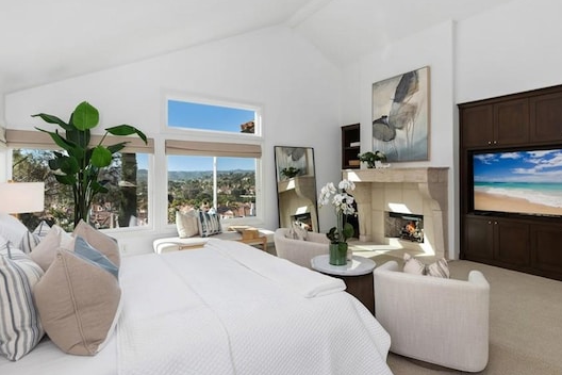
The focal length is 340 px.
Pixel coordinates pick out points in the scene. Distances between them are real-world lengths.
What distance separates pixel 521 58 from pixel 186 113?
454 centimetres

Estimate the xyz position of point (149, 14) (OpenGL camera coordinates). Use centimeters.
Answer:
(-111, 146, -288)

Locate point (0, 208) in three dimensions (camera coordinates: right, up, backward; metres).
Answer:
(-2.08, -0.15, -2.59)

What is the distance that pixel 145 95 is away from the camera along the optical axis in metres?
4.73

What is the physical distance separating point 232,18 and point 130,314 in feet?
12.1

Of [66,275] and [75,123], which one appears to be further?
[75,123]

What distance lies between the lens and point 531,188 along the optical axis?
4100mm

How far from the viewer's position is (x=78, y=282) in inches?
54.1

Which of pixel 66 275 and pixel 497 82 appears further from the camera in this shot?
pixel 497 82

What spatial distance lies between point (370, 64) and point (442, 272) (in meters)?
4.72

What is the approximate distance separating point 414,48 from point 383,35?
572 millimetres

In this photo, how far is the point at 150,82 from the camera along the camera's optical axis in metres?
4.76

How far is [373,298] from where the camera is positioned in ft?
10.1

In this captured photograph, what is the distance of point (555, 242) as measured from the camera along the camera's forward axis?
3891 millimetres

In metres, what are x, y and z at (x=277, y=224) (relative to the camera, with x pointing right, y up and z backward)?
(-0.06, -0.63, -5.94)

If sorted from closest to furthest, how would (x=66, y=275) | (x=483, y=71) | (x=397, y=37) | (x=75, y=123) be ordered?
(x=66, y=275), (x=75, y=123), (x=483, y=71), (x=397, y=37)

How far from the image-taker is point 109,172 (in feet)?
15.0

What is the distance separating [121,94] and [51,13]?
8.35 feet

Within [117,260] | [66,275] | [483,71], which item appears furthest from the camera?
[483,71]

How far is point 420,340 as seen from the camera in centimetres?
213

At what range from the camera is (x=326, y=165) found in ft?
21.6

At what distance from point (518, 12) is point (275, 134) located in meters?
3.75

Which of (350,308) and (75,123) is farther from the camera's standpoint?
(75,123)
